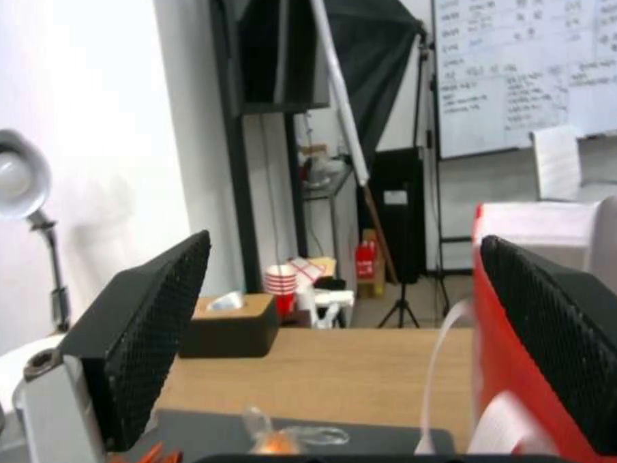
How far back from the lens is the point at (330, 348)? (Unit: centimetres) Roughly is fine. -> I'd estimate 73 centimetres.
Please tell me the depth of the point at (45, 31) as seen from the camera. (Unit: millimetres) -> Somewhere near 816 millimetres.
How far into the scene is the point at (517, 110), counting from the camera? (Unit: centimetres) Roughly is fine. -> 219 centimetres, roughly.
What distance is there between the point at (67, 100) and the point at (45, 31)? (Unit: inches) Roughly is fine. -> Around 5 inches.
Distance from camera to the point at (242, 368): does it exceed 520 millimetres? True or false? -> True
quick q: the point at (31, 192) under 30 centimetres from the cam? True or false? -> False
